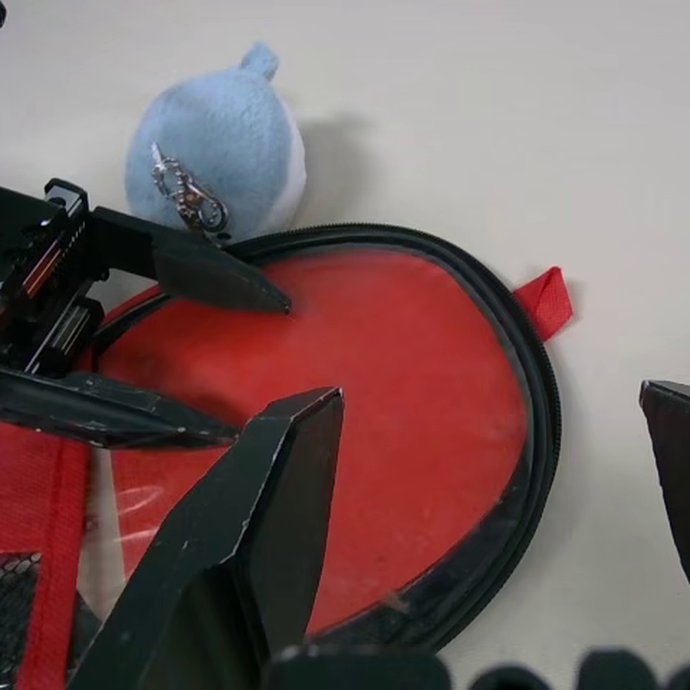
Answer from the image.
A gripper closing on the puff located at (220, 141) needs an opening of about 7 centimeters.
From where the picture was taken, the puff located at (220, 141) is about 21 centimeters away.
